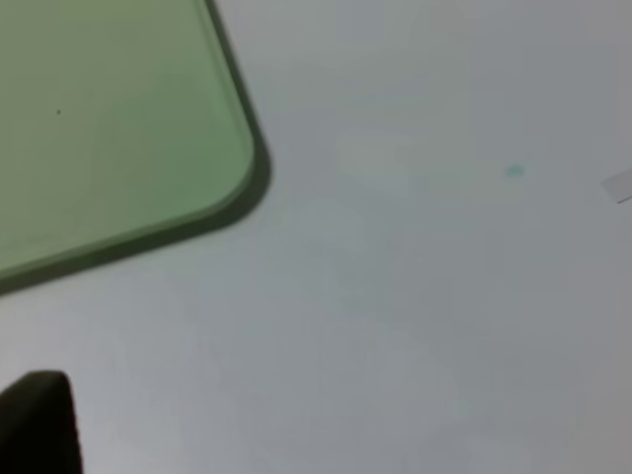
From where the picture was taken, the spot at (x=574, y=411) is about 354 millimeters away.
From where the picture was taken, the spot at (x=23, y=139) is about 422 millimeters away.
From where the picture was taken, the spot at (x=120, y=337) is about 379 millimeters away.
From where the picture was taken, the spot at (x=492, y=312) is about 375 millimeters away.
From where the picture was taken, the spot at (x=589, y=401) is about 355 millimeters away.
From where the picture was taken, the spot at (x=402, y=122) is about 425 millimeters away.
